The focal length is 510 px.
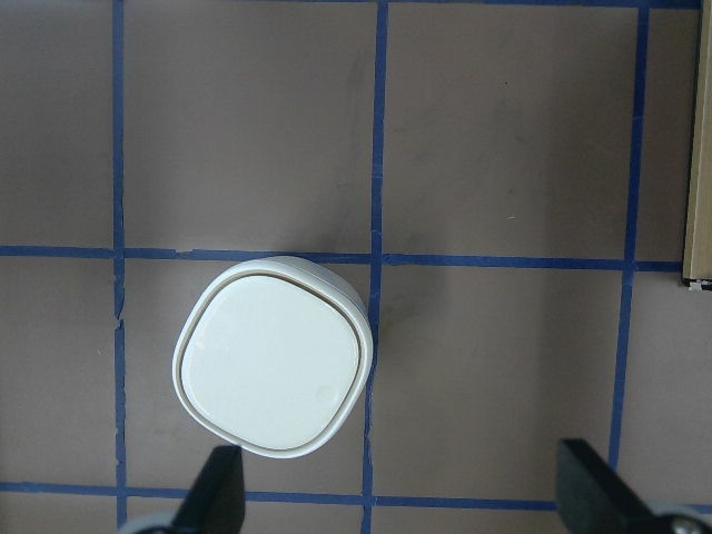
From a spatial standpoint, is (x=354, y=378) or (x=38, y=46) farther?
(x=38, y=46)

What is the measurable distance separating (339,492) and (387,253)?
241 millimetres

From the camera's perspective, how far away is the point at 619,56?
46.2 centimetres

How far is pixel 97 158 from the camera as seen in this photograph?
0.477 metres

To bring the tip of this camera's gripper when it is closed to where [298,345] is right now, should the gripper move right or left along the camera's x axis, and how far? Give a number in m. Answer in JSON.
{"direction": "left", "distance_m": 0.055}

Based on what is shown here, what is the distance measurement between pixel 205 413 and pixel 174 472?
0.198 meters

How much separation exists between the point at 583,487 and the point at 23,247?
52.7cm

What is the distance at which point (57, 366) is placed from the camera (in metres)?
0.500

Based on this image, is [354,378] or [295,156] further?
[295,156]

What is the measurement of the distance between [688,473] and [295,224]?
0.451 m

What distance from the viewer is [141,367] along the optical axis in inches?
19.63

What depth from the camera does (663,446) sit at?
496 millimetres

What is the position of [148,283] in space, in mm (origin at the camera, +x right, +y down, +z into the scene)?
(-204, 19, 490)

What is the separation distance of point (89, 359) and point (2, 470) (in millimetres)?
150

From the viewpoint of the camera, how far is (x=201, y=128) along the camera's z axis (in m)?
0.474

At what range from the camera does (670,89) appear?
0.464 meters

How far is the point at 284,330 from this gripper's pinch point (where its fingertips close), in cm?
20.3

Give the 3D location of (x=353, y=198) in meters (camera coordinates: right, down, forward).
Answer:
(-0.009, -0.061, 0.479)

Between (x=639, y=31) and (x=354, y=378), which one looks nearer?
(x=354, y=378)

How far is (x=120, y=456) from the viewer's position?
1.667ft

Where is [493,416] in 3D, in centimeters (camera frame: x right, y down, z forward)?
(12.6, 14.8, 49.6)

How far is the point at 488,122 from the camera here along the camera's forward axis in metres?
0.470

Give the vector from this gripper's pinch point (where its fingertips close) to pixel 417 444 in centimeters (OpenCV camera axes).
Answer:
(4.3, 11.6, 34.1)

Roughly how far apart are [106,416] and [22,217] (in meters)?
0.207

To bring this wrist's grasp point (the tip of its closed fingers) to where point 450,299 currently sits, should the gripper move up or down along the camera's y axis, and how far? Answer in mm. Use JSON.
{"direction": "up", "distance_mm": 26}
